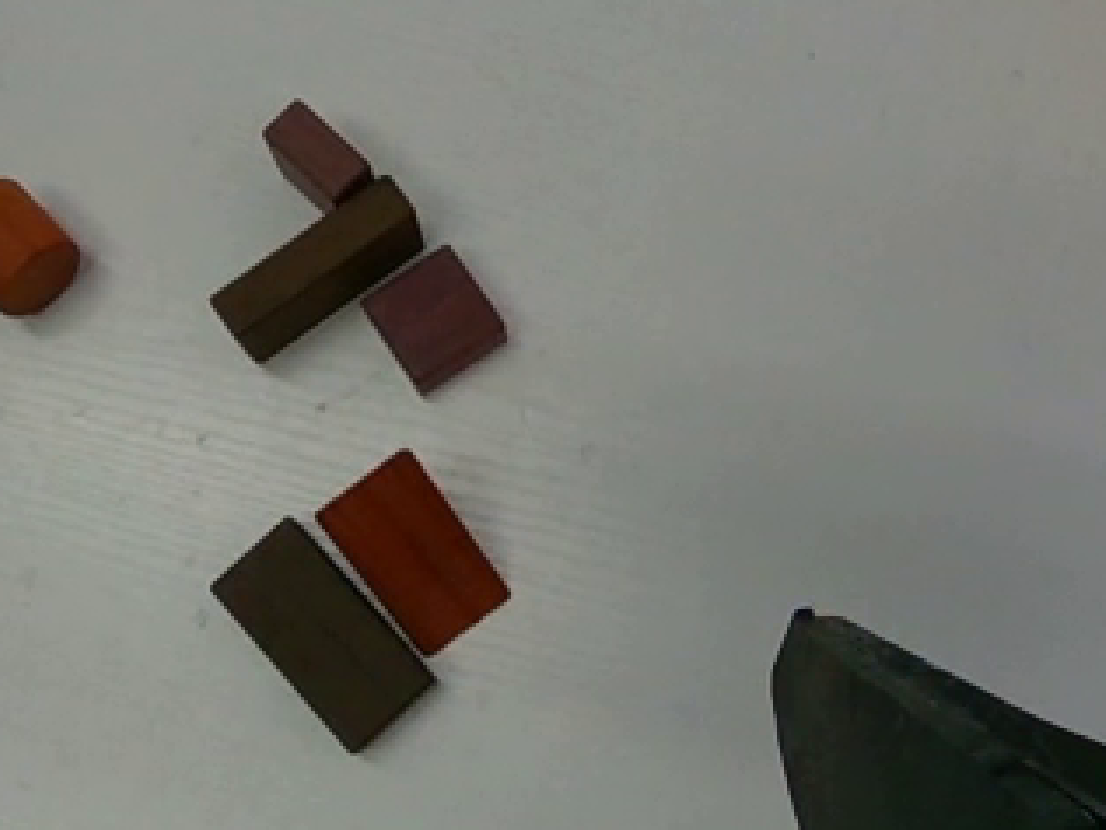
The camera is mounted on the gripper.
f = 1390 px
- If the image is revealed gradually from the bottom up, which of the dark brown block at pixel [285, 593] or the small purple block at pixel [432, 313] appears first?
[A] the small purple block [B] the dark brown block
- B
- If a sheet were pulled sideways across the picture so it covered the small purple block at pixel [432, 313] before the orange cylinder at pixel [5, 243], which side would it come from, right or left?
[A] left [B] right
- B
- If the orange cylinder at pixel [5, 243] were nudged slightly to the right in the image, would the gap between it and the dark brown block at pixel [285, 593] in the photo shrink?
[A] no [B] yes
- B
